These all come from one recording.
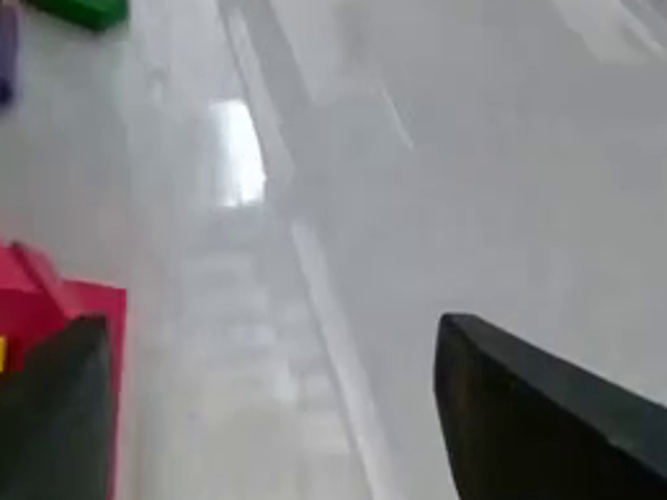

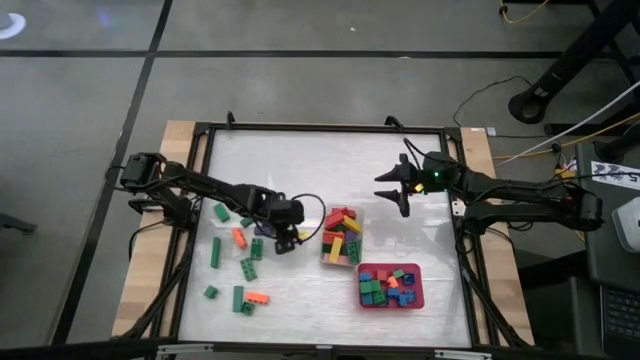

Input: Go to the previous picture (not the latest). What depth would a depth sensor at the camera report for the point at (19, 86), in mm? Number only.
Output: 423
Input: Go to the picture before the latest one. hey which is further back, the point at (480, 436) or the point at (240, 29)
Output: point at (240, 29)
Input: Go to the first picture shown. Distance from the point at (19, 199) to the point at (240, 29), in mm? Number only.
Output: 169
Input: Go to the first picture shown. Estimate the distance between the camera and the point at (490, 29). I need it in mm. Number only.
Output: 470
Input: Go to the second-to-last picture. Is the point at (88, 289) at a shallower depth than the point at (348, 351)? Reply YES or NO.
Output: YES
